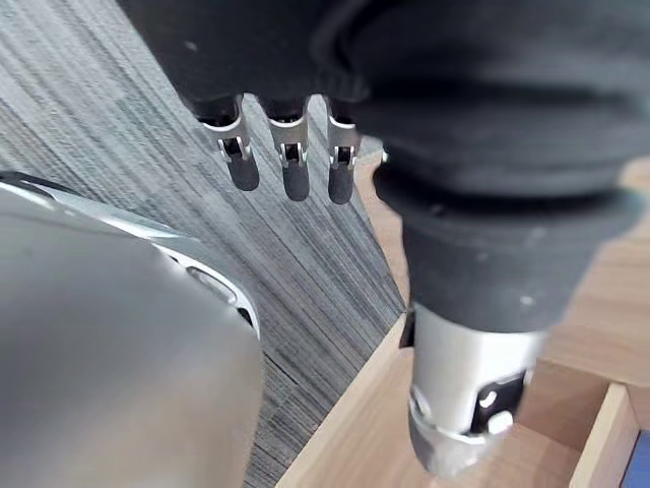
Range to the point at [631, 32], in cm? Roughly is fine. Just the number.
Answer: 4
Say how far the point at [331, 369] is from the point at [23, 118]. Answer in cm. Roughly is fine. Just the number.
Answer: 70
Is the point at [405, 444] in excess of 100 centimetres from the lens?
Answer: no
